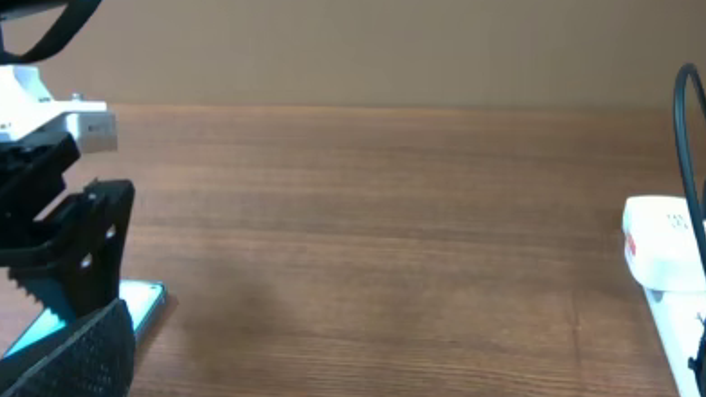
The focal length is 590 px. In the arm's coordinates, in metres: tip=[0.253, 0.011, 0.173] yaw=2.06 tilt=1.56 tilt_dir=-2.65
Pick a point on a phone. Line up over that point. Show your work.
Phone: at (143, 295)
Spot straight below the gripper: below the picture
Gap right in the picture ~ -0.177 m
Gap up in the picture ~ 0.213 m
Picture right, in the arm's axes = (cos(yaw), sin(yaw)) = (cos(2.06), sin(2.06)) = (-0.470, 0.883)
Picture up, in the arm's axes = (-sin(yaw), cos(yaw)) = (-0.883, -0.470)
Move = gap right * picture right + gap up * picture up = -0.177 * (-0.470, 0.883) + 0.213 * (-0.883, -0.470) = (-0.105, -0.256) m
Goal = tip + move = (0.253, 0.011) + (-0.105, -0.256) = (0.148, -0.245) m
Length of the move = sqrt((-0.105)**2 + (-0.256)**2) = 0.277 m
Already lined up (within 0.02 m)? 0.277 >= 0.02, so no
